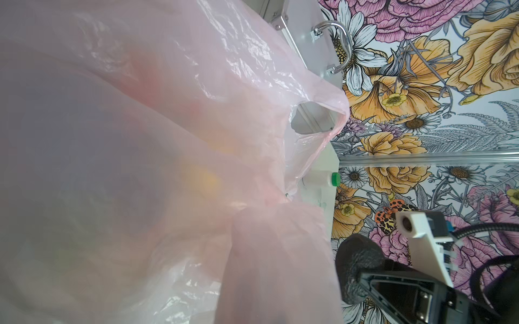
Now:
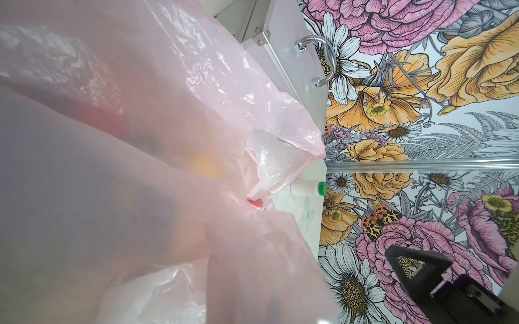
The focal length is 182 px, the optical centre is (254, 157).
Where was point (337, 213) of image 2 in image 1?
[350, 207]
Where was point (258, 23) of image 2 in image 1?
[276, 9]
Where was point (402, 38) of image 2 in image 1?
[422, 24]
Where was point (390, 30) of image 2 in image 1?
[408, 16]
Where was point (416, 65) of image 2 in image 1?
[436, 52]
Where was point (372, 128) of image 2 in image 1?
[387, 120]
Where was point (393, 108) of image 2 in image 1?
[410, 98]
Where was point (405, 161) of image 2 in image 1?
[423, 154]
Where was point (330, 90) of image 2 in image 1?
[344, 80]
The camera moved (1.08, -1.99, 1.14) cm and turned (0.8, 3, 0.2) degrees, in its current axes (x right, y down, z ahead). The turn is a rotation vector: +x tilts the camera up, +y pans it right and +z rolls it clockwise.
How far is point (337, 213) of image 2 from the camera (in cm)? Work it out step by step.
Same point in image 1: (350, 207)
Lens distortion: small
Without the rotation = (350, 207) rotated by (-0.8, -3, -0.2) degrees = (339, 208)
Disparity in y = 208 - 213 = -5 px, too small to triangulate
Depth ~ 89.0 cm
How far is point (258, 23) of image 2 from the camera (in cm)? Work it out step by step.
Same point in image 1: (276, 9)
Lens distortion: small, but non-square pixels can throw off triangulation
Depth ~ 23.3 cm
